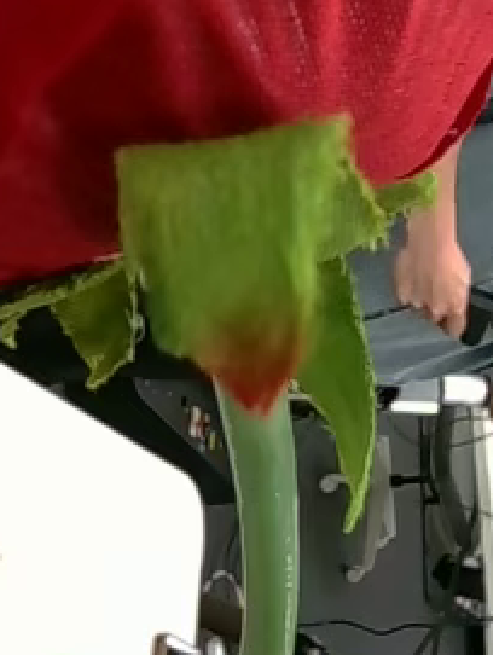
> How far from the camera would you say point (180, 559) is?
968 millimetres
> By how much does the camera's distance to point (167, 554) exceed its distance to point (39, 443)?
175 millimetres
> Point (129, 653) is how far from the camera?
861 millimetres
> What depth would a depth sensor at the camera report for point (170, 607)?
940 millimetres
